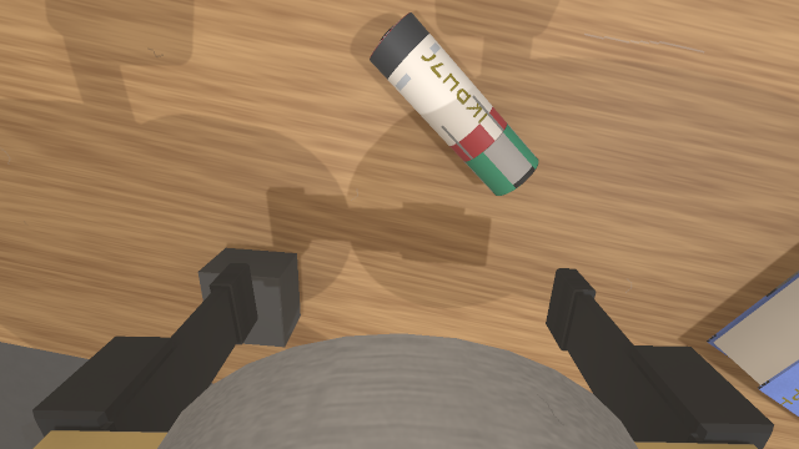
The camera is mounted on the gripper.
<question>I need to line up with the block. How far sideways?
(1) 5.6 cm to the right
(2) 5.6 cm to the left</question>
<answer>(2) 5.6 cm to the left</answer>
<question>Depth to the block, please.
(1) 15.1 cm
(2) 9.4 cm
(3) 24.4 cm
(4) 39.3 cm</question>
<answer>(1) 15.1 cm</answer>
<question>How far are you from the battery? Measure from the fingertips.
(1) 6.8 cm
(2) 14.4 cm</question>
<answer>(1) 6.8 cm</answer>
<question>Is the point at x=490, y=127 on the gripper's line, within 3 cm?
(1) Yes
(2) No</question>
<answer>(2) No</answer>
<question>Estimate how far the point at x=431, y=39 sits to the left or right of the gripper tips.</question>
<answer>1.0 cm to the right.</answer>
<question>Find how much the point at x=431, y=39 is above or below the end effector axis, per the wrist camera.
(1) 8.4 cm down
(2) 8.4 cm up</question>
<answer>(2) 8.4 cm up</answer>
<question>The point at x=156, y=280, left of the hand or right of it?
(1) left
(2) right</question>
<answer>(1) left</answer>
